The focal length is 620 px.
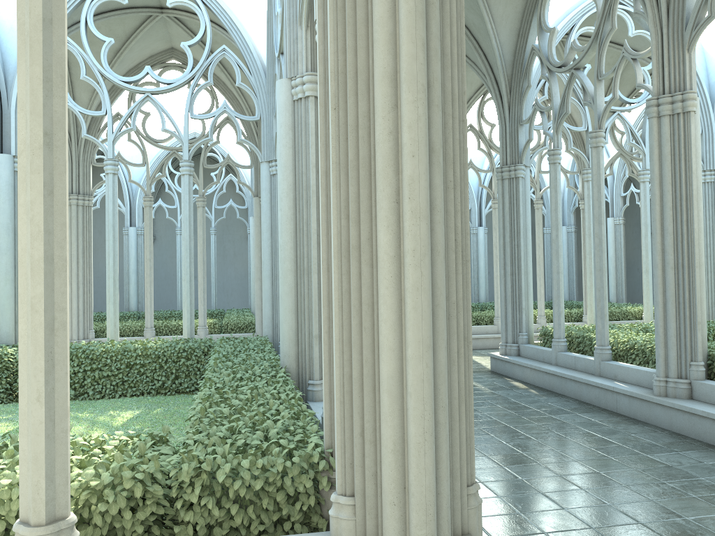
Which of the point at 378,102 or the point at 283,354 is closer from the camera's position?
the point at 378,102

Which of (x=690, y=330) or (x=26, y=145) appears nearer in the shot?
(x=26, y=145)

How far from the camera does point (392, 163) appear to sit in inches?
113

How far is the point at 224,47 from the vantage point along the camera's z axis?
36.7 ft

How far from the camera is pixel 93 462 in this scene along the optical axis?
3.40 meters

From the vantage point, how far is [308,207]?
6.59 meters

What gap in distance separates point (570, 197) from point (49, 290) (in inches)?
1011

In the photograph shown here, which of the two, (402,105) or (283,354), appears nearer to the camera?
(402,105)

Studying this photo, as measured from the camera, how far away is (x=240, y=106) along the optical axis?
15794mm

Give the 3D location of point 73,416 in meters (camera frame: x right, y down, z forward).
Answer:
(-3.88, 2.03, 8.47)

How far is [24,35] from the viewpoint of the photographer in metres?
2.75

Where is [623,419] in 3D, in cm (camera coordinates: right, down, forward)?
(342, 195, 796)

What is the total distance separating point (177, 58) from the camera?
1563 centimetres

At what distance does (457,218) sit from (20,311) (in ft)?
6.75

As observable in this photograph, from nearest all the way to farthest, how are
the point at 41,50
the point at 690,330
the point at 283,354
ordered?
the point at 41,50 < the point at 283,354 < the point at 690,330

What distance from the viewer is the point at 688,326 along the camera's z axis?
747 cm

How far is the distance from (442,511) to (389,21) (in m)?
2.29

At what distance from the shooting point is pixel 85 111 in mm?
10745

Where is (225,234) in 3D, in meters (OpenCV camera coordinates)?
(-6.01, -1.51, 28.11)

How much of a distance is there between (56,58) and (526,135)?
10.7 metres

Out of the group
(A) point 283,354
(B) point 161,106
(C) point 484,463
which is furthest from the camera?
(B) point 161,106

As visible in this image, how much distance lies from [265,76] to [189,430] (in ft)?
28.7

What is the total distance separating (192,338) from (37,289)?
28.1 feet
